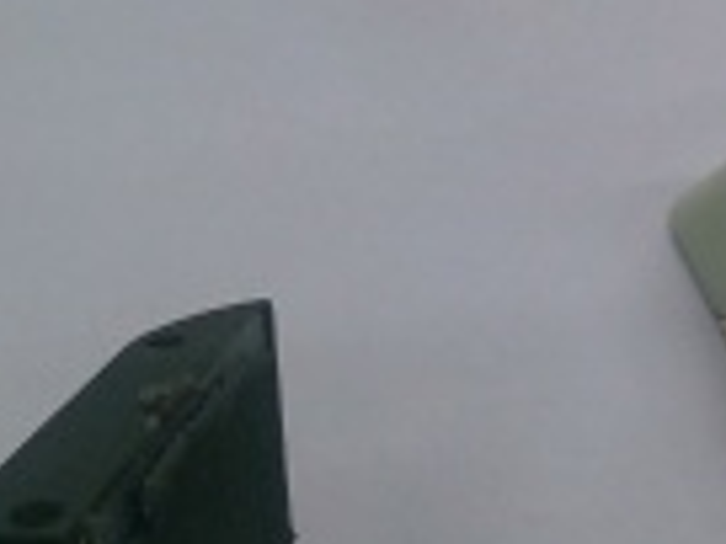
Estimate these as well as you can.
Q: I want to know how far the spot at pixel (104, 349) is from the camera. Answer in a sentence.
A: The range from the camera to the spot at pixel (104, 349) is 7.5 inches.
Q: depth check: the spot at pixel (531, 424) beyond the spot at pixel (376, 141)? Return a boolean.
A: false
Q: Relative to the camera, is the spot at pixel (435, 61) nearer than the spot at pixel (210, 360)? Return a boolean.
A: false
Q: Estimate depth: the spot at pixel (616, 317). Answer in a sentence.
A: The spot at pixel (616, 317) lies at roughly 7.8 inches from the camera.
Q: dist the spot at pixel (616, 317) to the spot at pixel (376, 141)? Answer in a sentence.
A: The spot at pixel (376, 141) lies at a distance from the spot at pixel (616, 317) of about 2.4 inches.
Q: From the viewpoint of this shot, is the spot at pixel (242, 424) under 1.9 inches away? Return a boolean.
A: false
